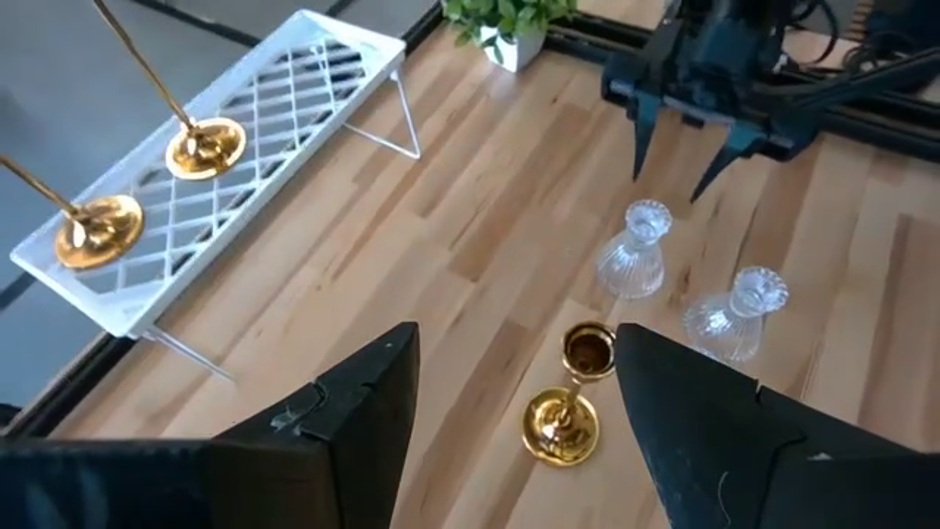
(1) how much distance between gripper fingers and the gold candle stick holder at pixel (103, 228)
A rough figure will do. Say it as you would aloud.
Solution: Three hundred ninety-two millimetres
